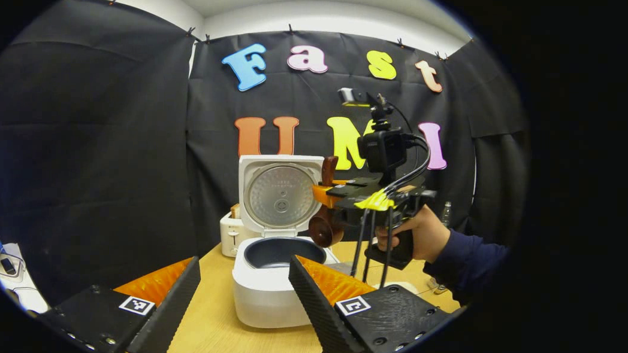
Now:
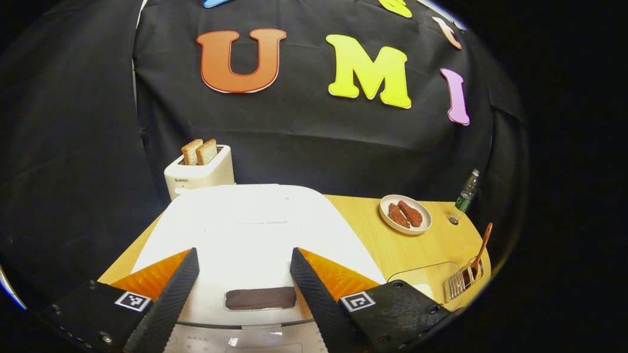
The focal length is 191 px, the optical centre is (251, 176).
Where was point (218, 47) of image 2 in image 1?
[250, 132]
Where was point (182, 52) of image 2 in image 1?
[223, 131]
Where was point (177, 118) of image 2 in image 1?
[218, 186]
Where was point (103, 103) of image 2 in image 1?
[163, 165]
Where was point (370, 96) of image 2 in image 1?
[359, 166]
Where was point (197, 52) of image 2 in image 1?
[235, 134]
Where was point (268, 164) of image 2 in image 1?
hidden
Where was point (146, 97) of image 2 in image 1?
[194, 167]
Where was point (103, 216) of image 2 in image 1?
[148, 253]
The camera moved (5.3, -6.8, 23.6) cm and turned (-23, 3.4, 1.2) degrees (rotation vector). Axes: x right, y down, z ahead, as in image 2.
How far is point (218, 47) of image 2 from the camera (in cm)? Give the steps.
Match in image 1: (250, 132)
Lens distortion: too large to triangulate
Depth by eye ≈ 51.0 cm
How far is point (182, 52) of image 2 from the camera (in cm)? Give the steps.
Match in image 1: (223, 131)
Lens distortion: too large to triangulate
Depth by eye ≈ 51.6 cm
